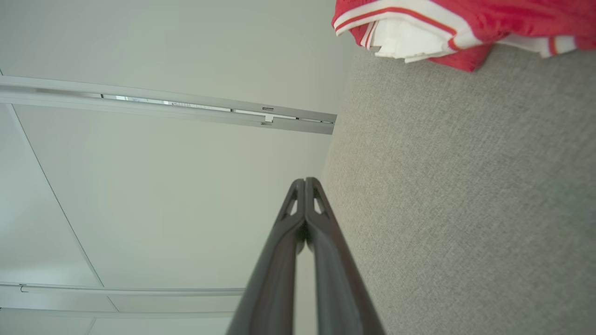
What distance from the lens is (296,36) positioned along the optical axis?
62.7 cm

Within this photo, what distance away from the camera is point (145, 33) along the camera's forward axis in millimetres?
563

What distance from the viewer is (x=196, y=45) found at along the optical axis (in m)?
0.597

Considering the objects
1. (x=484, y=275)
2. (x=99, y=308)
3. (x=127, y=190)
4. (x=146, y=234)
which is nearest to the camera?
(x=484, y=275)

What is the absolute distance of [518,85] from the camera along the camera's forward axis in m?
0.122

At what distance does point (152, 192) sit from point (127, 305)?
0.819m

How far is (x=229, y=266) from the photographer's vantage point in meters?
1.106

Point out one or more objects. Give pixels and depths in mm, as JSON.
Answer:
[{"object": "garment", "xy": [442, 28], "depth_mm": 144}]

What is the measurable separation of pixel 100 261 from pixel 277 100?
3.365 feet

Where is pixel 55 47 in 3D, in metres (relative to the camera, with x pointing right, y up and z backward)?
(-0.620, 0.305, -0.547)

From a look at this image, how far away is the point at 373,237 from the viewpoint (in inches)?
9.82

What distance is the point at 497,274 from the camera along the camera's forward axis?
0.128 meters

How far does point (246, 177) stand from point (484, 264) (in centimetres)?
76.9

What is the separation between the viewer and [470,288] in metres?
0.142

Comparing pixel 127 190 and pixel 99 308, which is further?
pixel 99 308

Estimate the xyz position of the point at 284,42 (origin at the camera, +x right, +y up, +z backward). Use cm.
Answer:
(-3.8, 34.3, -63.1)

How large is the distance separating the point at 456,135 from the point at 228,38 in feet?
2.029

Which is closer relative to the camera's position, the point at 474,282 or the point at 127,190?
the point at 474,282
